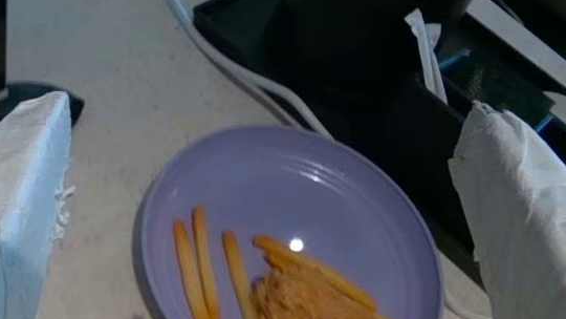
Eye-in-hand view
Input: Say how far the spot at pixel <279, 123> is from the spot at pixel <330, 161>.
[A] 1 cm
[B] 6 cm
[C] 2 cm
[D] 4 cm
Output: B
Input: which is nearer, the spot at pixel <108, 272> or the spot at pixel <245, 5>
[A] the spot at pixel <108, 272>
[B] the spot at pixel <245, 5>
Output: A
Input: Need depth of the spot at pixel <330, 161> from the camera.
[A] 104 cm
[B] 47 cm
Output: B
